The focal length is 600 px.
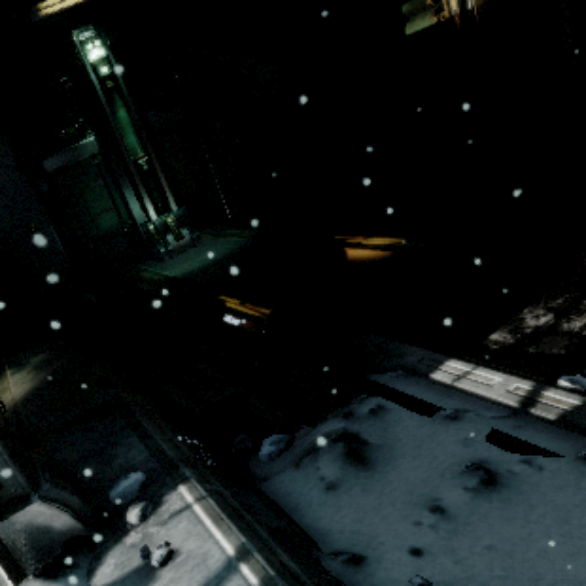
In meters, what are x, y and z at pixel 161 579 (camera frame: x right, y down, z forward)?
(-0.53, 1.17, 2.29)

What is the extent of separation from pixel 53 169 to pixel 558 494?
32.6 feet

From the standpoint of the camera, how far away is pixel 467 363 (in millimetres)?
4001

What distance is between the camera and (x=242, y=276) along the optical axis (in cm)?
798

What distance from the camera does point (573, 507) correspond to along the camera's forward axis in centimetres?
264

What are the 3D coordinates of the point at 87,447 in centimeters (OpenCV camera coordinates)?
(-132, 100, 366)

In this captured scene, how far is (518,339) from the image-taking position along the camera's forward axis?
419 cm

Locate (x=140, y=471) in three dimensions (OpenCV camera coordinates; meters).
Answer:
(-0.84, 0.99, 3.16)

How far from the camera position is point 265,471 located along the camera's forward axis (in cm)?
350

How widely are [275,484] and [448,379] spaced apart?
1.32 meters

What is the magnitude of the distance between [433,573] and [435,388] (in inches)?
64.4

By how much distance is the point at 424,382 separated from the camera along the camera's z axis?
159 inches

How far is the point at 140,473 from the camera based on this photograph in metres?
2.98

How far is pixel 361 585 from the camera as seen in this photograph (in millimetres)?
2383

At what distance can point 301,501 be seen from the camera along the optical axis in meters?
3.06
